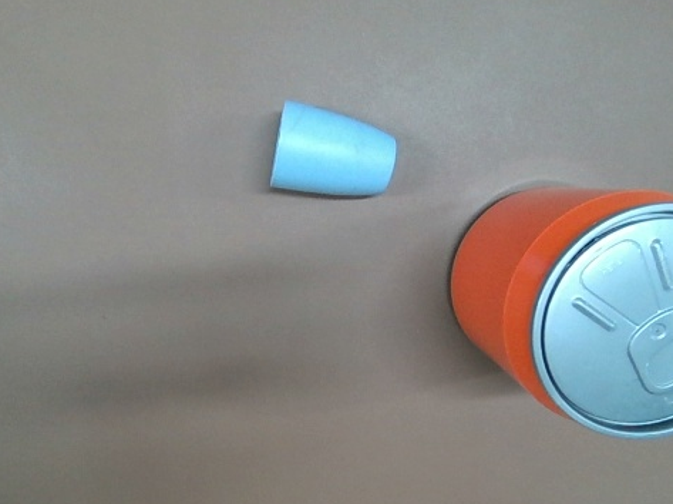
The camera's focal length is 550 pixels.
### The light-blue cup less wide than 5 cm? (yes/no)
no

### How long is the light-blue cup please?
about 10.7 cm

